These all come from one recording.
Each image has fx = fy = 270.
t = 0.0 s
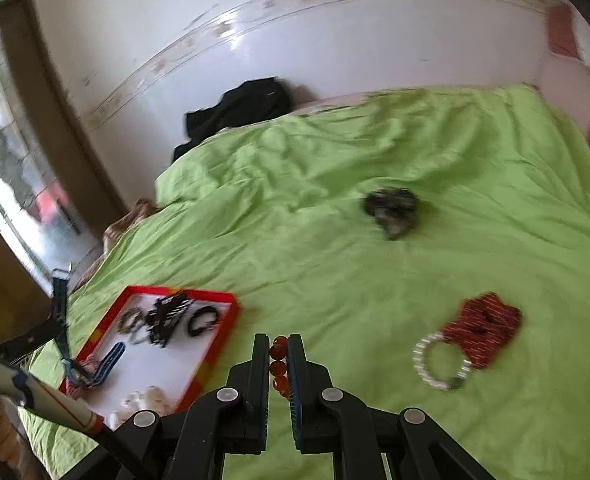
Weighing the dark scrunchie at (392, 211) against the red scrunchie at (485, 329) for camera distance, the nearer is the red scrunchie.
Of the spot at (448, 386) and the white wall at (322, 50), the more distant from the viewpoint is the white wall at (322, 50).
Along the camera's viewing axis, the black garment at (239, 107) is 67.4 centimeters out.
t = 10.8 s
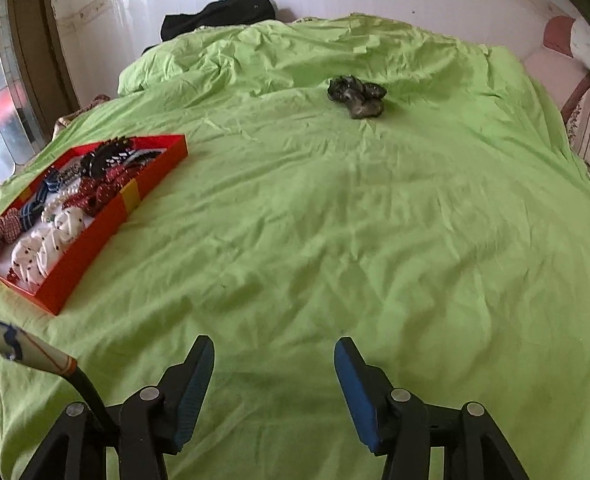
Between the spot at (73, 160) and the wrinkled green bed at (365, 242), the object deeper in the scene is the spot at (73, 160).
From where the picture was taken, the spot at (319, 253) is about 18.9 centimeters away.
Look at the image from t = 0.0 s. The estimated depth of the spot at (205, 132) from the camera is 69.1 centimeters.
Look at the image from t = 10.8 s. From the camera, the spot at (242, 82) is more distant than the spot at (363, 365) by 39.7 centimeters.
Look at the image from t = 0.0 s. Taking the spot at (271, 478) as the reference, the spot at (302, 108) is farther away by 54.7 centimeters.
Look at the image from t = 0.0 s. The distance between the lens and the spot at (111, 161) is 105.0 centimeters.
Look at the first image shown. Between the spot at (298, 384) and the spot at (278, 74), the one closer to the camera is the spot at (298, 384).
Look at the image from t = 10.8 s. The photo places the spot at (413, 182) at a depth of 25.8 centimeters.
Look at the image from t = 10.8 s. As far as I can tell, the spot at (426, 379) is 11.6 centimeters from the camera.
